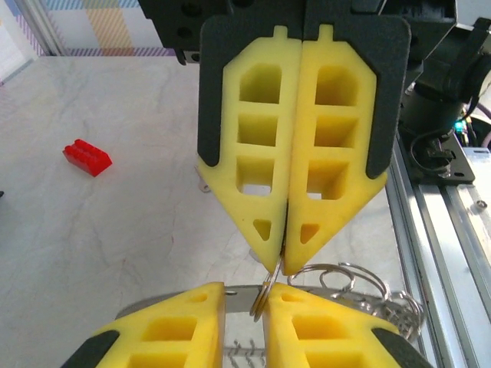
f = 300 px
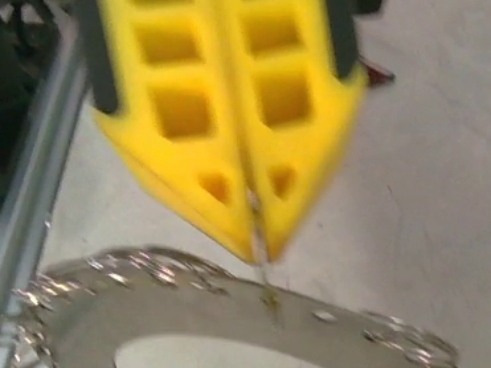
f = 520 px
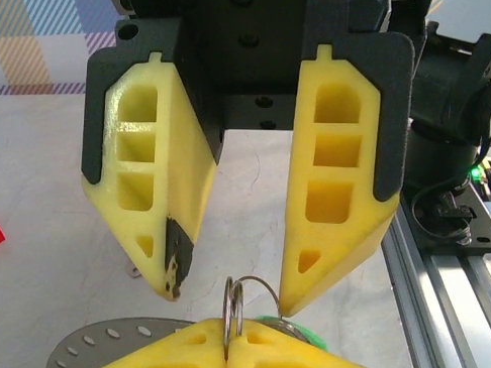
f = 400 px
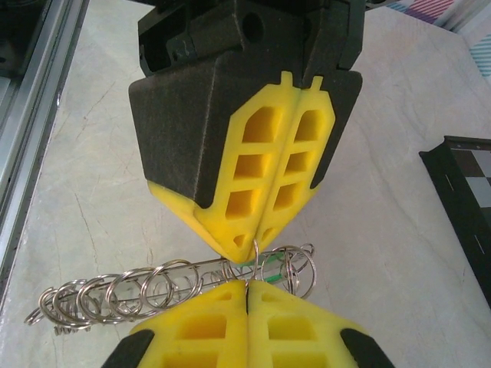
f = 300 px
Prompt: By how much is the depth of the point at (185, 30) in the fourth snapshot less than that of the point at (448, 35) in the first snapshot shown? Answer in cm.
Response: 22.8 cm

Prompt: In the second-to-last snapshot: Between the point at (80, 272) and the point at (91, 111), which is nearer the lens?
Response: the point at (91, 111)

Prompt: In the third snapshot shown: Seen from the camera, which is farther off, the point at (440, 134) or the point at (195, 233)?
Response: the point at (440, 134)

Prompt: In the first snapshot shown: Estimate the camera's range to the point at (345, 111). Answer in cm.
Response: 7.6 cm

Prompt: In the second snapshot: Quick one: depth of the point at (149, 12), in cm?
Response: 9.6 cm

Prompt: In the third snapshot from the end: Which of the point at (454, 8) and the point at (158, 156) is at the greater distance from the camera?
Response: the point at (454, 8)

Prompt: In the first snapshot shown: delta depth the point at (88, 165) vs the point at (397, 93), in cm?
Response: 32.3 cm

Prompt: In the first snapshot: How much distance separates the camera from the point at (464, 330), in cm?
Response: 24.8 cm

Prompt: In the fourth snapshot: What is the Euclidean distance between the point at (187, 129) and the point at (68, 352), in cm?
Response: 20.2 cm

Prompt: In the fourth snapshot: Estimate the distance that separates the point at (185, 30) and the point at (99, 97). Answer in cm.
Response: 24.6 cm

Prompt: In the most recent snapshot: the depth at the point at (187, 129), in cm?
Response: 7.2 cm

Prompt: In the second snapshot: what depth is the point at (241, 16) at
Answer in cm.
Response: 9.5 cm

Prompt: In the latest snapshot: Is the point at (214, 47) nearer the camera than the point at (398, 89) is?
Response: yes

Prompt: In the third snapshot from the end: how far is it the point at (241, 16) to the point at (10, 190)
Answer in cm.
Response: 31.3 cm

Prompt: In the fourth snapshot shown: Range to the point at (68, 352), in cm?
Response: 19.6 cm

